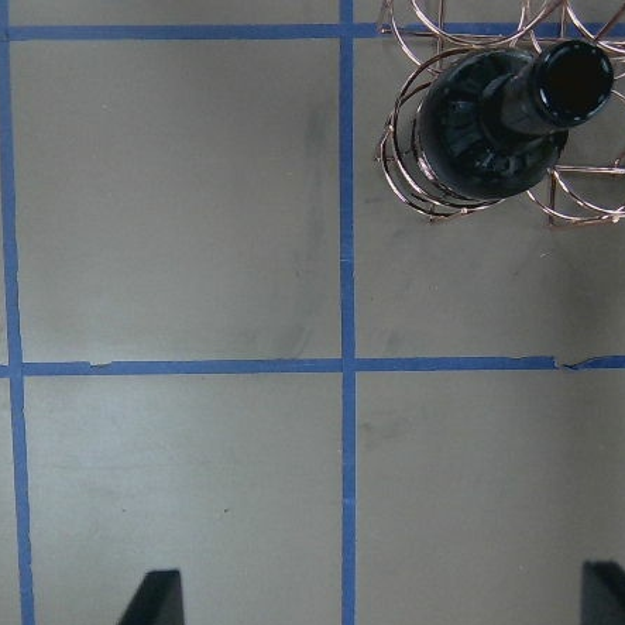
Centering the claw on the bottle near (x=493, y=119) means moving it 57 millimetres right and 140 millimetres up.
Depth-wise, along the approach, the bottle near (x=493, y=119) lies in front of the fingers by 129 millimetres.
